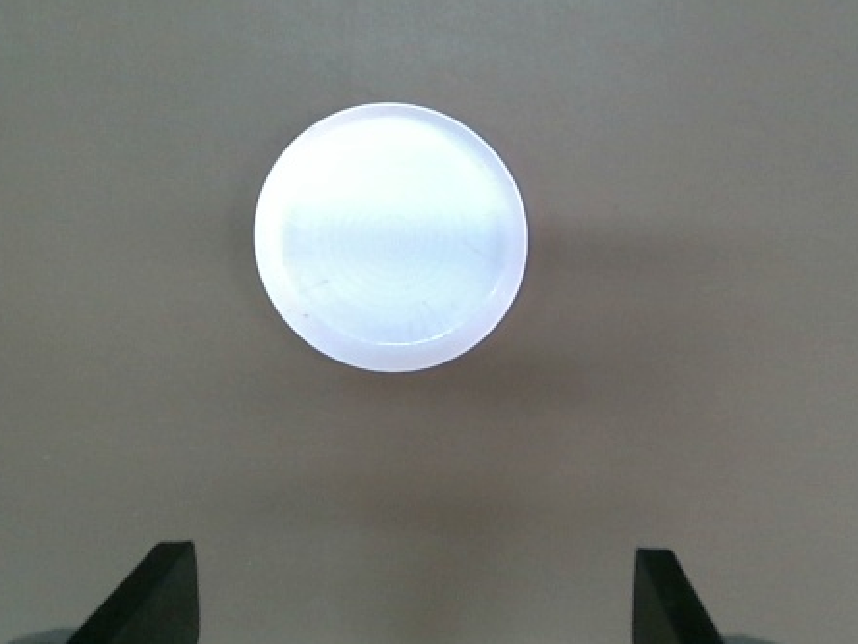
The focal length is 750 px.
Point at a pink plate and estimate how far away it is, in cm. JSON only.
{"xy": [390, 236], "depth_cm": 52.4}
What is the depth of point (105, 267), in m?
0.53
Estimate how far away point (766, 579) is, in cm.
60.0
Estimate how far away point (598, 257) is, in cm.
53.3
